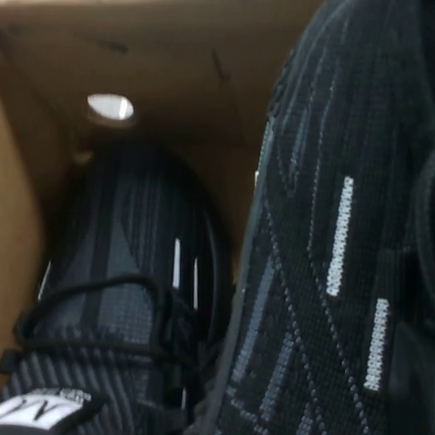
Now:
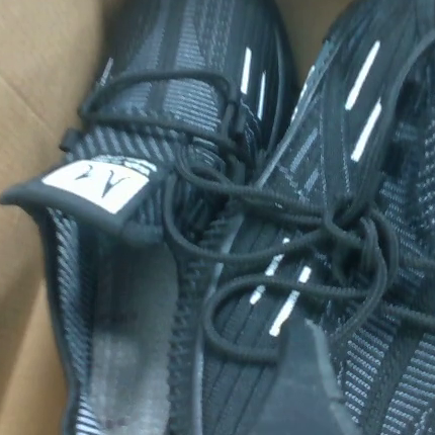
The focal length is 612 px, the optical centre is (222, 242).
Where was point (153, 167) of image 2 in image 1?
[88, 397]
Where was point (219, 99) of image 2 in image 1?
[151, 302]
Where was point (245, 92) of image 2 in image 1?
[177, 286]
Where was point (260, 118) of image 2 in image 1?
[196, 308]
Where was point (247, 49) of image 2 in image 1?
[176, 240]
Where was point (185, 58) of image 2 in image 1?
[117, 262]
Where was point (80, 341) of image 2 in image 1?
out of view
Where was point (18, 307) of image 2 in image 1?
out of view
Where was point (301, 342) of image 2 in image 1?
on the gripper
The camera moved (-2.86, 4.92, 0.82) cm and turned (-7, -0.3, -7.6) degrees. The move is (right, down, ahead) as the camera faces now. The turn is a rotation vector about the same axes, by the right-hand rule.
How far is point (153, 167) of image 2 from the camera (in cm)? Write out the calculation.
Same point in image 1: (88, 397)
Lens distortion: small
With the camera's turn undone = (88, 397) rotated by (7, 0.3, 7.6) degrees = (80, 301)
Parallax in y = 301 - 167 = 134 px
Pixels from centre = 301 - 242 = 59 px
Depth = (focal length * move down - pixels from centre * move ahead) / parallax = (612 * 4.92 - 59 * 0.82) / 134 = (3011.04 - 48.38) / 134 = 2962.66 / 134 = 22.1 cm
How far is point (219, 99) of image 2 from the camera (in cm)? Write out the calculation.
Same point in image 1: (151, 302)
Lens distortion: small
With the camera's turn undone = (151, 302) rotated by (7, 0.3, 7.6) degrees = (152, 218)
Parallax in y = 218 - 99 = 119 px
Pixels from centre = 218 - 242 = -24 px
Depth = (focal length * move down - pixels from centre * move ahead) / parallax = (612 * 4.92 - (-24) * 0.82) / 119 = (3011.04 - (-19.68)) / 119 = 3030.72 / 119 = 25.5 cm
